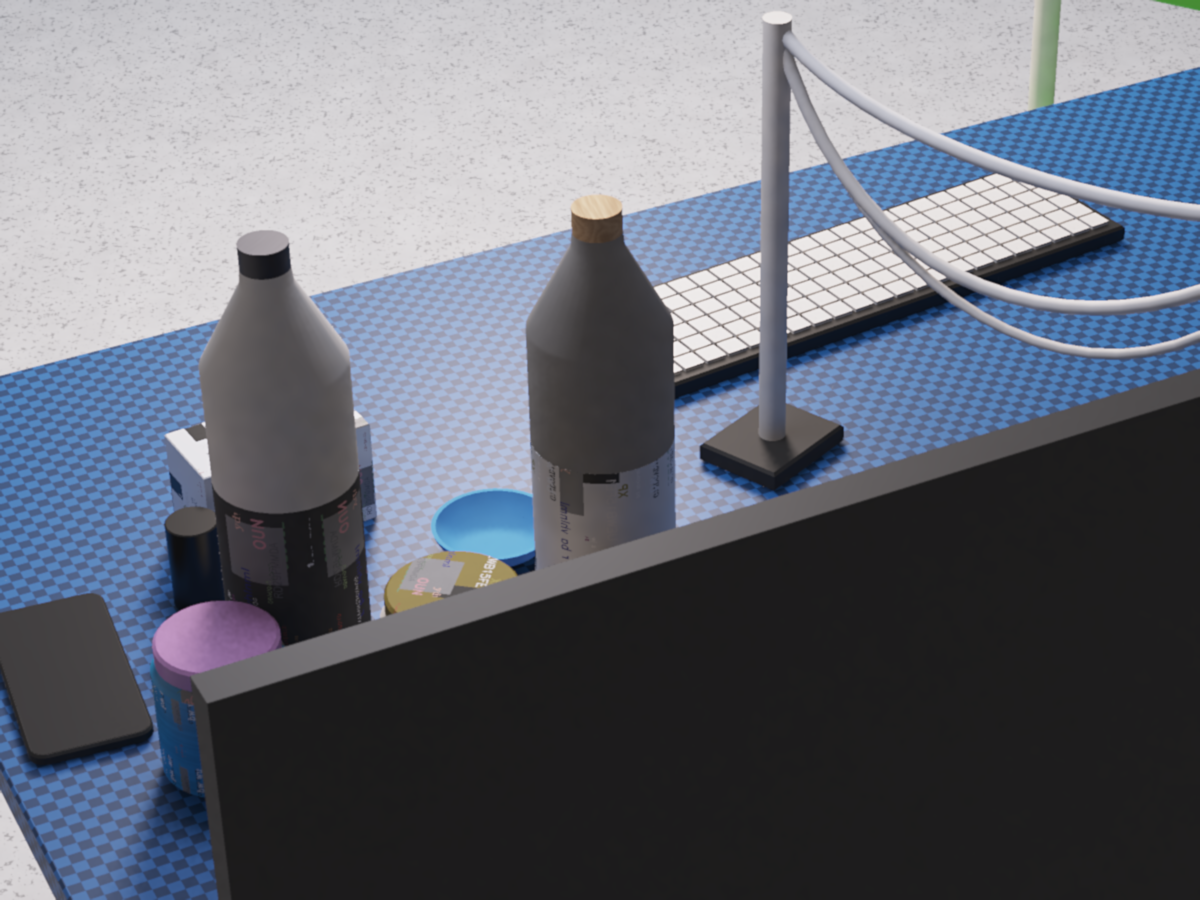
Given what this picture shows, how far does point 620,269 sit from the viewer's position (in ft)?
5.416

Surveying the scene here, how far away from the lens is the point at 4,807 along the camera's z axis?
9.520ft

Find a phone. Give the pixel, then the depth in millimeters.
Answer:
(70, 680), 1777 millimeters

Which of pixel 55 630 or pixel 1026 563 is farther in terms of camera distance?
pixel 55 630

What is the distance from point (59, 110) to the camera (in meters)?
4.255

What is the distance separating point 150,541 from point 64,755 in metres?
0.235

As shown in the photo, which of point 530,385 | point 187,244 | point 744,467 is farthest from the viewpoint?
point 187,244

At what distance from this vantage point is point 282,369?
1623mm

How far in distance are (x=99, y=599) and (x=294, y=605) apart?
0.205m

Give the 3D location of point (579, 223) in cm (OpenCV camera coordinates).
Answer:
(-1.2, -13.0, 163.9)

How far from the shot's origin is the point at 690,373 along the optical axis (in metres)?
2.058

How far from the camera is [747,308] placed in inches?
83.79

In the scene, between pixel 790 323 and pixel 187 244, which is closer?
pixel 790 323

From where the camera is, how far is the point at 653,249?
224.3 centimetres

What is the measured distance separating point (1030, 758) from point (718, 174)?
272.8cm

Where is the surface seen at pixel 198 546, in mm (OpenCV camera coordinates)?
(-256, 61, 1817)

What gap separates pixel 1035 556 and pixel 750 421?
0.717m

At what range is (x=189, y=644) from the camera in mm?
1661

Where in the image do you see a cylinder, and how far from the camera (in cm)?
(194, 556), 182.1 cm
